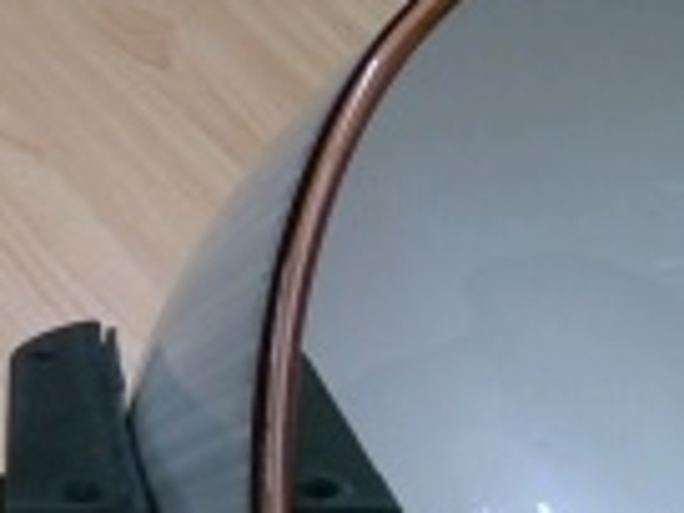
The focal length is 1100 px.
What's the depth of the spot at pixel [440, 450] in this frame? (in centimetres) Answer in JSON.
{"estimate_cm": 16.5}
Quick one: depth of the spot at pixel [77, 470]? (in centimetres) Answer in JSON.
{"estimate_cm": 7.9}
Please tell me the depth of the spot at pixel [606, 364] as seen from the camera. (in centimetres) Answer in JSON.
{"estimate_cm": 17.2}
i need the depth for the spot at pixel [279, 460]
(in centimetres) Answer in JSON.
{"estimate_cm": 7.5}
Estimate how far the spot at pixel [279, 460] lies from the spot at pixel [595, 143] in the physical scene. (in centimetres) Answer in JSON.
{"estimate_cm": 9.1}
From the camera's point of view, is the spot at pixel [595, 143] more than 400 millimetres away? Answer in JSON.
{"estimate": false}
